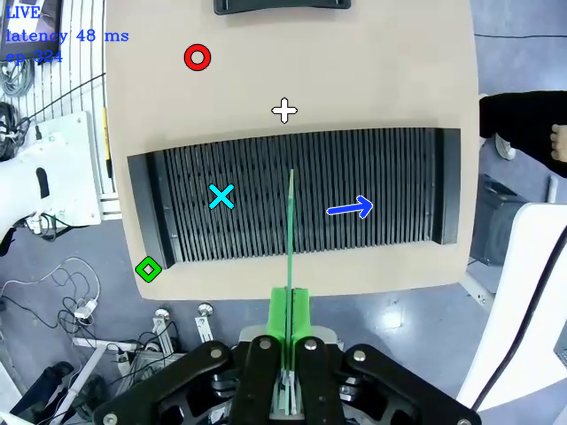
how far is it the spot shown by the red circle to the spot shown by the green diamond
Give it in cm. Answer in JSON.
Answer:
{"result_cm": 35.7}
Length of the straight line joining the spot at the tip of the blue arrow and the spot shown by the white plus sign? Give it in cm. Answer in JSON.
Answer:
{"result_cm": 18.7}
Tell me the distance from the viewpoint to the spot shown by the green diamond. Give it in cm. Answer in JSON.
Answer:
{"result_cm": 51.1}
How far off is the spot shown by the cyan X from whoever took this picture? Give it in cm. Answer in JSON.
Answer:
{"result_cm": 45.2}
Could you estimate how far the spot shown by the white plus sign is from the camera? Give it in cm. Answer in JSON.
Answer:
{"result_cm": 43.7}
